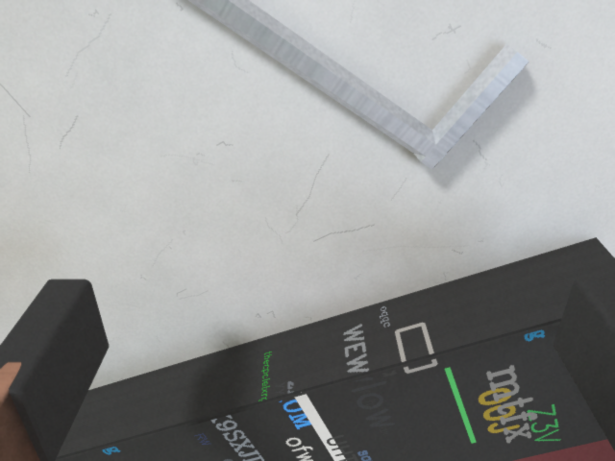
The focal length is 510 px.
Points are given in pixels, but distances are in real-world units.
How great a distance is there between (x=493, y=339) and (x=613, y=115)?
2.39 inches

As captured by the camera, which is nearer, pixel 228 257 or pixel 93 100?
pixel 93 100

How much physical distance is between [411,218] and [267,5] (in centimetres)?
6.4

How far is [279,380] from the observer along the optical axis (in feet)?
0.461

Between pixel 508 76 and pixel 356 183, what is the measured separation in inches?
1.67

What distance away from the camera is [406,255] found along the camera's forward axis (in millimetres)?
141

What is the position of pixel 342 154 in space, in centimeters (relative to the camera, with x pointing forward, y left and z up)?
(12.4, -0.9, 1.9)

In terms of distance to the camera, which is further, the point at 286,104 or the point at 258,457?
the point at 258,457

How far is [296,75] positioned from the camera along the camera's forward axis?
0.113 metres

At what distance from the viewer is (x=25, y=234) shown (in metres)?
0.135

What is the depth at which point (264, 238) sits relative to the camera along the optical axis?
0.450 ft

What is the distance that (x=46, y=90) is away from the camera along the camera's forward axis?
0.114 metres

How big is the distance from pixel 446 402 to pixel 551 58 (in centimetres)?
9.0

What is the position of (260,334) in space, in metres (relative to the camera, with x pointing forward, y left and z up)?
(0.157, 0.014, -0.032)

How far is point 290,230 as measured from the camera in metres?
0.136

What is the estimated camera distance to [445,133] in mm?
115

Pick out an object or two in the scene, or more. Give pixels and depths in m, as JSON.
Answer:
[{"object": "hex key", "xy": [361, 92], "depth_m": 0.110}]
